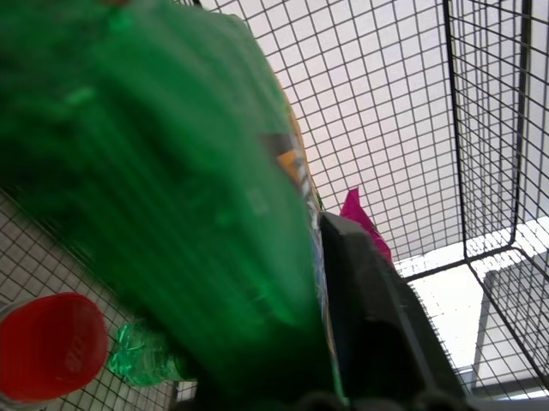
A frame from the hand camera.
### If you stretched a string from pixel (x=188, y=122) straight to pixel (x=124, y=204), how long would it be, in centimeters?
Just about 2.0 centimeters.

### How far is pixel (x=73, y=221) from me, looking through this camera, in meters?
Estimated at 0.064 meters.

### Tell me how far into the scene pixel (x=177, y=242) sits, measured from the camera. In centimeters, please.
6.5 centimeters.

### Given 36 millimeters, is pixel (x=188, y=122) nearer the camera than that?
no

